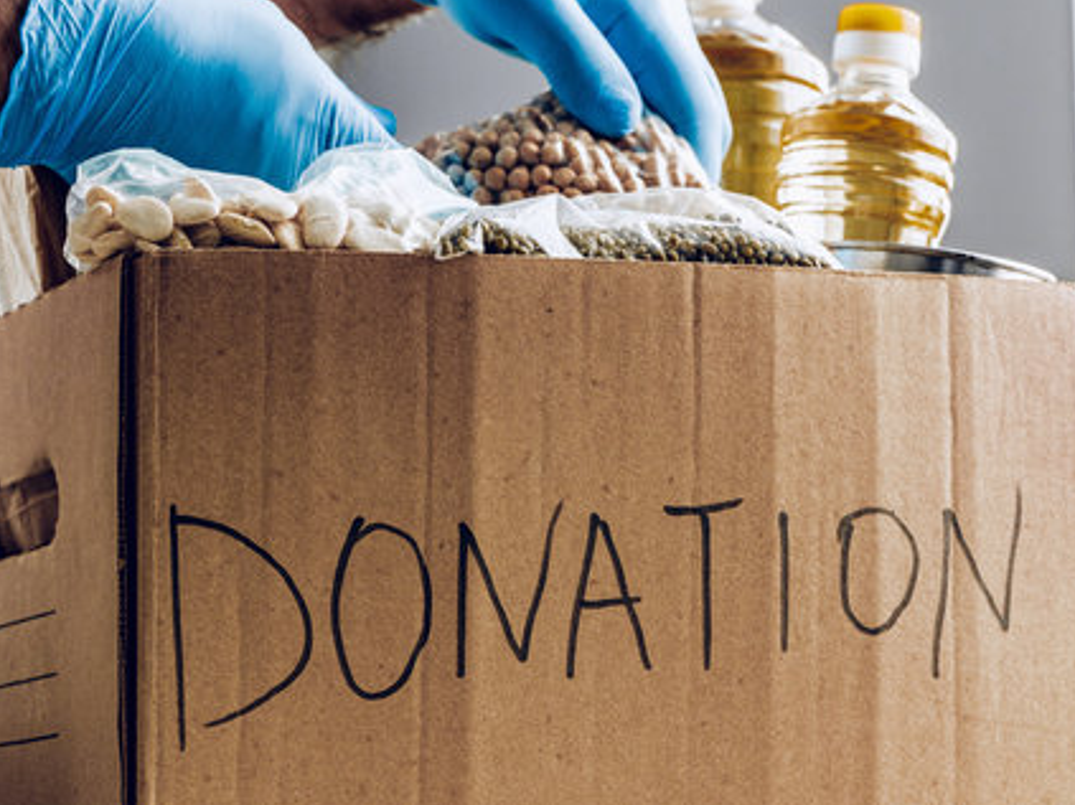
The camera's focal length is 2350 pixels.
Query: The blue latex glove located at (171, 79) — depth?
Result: 110.0 centimeters
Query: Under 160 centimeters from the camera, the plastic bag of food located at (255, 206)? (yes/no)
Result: yes
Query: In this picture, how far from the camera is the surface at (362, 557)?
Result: 83.9 centimeters
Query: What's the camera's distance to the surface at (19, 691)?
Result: 91.5 centimeters
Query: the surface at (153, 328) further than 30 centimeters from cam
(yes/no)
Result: yes
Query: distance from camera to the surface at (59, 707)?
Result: 87.6 centimeters
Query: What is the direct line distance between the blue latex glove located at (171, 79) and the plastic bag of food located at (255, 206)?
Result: 25.0 centimeters
